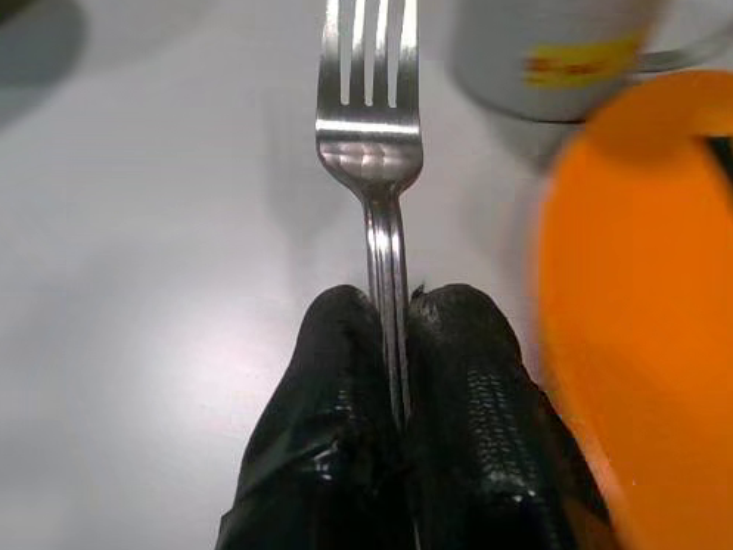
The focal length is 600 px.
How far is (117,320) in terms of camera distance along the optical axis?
15.7 centimetres

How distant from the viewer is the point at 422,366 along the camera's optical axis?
0.078m

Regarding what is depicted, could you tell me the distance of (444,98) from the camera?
0.222 m

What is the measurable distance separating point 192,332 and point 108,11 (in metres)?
0.169

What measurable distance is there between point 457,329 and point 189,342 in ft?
0.312

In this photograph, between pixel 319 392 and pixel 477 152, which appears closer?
pixel 319 392

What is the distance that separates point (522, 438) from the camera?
0.062m

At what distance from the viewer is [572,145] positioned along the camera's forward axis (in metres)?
0.182

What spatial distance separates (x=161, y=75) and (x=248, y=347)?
12.7 centimetres

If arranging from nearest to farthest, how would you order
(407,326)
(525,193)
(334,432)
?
(334,432) < (407,326) < (525,193)

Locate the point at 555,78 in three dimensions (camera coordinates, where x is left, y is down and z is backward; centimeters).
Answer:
(-6.3, -6.6, -20.2)

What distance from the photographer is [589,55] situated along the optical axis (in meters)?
0.194

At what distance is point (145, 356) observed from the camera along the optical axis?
0.151 meters

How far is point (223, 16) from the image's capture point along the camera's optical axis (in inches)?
9.77

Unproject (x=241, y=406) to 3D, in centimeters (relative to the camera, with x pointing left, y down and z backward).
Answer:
(3.1, 3.2, -14.5)

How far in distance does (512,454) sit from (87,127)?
19.5 centimetres

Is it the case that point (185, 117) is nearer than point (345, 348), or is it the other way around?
point (345, 348)

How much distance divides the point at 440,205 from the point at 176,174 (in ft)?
0.280

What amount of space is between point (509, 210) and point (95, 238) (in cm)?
12.7

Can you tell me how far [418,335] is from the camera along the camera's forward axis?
0.275ft

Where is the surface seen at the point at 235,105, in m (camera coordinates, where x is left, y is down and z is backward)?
(0.048, -0.061, -0.214)

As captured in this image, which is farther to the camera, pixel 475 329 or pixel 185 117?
pixel 185 117

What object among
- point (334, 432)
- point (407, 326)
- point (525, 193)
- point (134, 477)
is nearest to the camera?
point (334, 432)
